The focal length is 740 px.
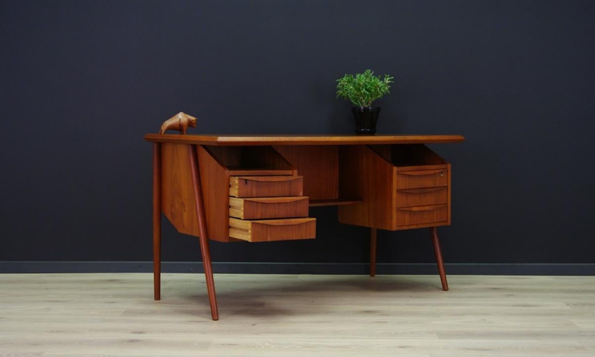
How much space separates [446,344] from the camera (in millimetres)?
2317

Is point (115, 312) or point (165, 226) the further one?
point (165, 226)

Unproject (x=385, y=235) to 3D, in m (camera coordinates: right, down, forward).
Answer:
(0.42, 0.27, 3.48)

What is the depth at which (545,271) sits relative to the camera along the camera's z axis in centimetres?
344

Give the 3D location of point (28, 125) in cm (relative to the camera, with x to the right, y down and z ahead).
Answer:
(-125, -25, 343)

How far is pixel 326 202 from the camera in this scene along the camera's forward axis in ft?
9.76

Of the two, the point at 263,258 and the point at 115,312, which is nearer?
the point at 115,312

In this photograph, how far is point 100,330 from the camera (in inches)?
96.8

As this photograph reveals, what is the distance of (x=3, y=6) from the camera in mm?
3404

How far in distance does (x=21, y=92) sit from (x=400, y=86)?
1762 mm

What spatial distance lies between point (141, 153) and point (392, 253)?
1.27 m

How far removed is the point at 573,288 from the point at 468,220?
21.8 inches

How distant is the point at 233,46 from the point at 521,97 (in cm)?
135

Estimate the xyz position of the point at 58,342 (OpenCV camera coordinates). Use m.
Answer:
(-0.75, 0.51, 2.32)

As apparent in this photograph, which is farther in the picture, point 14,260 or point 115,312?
point 14,260

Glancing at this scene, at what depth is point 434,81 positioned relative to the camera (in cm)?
343

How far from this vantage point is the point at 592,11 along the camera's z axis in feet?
11.1

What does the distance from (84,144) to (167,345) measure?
1.45 m

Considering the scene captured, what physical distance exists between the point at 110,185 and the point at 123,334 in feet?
3.84

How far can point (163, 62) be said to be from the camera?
3.42m

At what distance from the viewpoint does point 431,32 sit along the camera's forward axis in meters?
3.42
